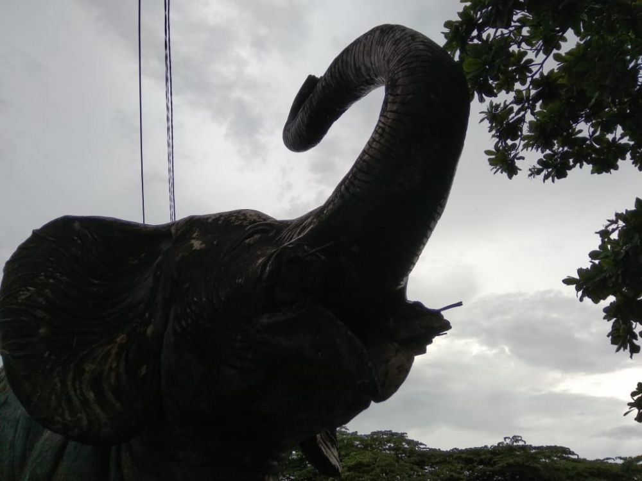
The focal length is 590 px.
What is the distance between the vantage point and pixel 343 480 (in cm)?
834

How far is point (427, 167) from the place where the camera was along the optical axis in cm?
162

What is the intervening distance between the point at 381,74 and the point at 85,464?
66.7 inches

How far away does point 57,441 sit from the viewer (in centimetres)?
216

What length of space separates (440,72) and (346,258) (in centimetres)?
58

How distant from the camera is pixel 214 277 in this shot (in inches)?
73.3

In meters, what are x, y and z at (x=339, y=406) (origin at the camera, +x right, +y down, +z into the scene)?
(0.06, 0.50, 1.79)

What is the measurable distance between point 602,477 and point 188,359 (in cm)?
846

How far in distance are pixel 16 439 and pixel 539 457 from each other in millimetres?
8403

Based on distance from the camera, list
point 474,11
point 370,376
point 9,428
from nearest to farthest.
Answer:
point 370,376
point 9,428
point 474,11

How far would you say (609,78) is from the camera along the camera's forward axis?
12.7 ft

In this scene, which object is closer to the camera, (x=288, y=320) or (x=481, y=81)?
(x=288, y=320)

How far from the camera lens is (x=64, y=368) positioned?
195 centimetres

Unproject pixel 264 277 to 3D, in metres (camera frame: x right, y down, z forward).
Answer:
(-0.15, 0.10, 1.63)

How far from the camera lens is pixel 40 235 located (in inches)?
82.4

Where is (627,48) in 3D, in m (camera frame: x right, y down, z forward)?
(2.19, -1.38, 4.24)

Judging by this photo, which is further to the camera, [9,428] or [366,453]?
[366,453]

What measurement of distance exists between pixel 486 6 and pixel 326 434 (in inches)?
126

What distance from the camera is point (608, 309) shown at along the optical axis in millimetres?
4410

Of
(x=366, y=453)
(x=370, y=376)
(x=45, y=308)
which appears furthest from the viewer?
(x=366, y=453)

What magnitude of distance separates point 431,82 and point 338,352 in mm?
778

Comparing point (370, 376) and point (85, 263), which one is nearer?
point (370, 376)

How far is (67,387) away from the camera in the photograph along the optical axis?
1.92 meters
